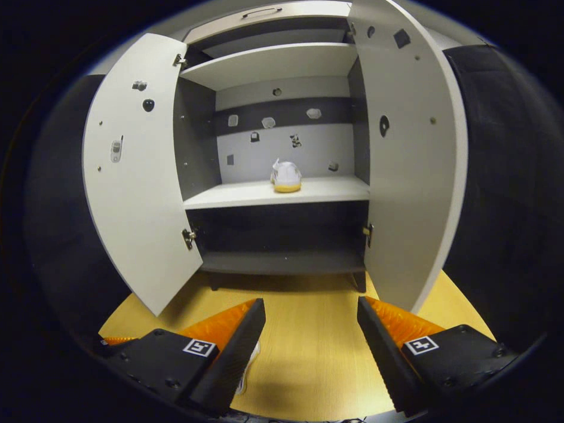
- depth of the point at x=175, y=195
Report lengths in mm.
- approx. 433mm
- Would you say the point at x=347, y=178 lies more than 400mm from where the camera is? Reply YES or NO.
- YES
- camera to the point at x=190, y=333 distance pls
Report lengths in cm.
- approx. 8.2cm
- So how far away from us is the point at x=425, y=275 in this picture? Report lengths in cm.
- approx. 16.3cm
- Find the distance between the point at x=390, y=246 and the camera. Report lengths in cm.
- approx. 27.4cm
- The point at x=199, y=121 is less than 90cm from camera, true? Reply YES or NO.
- YES
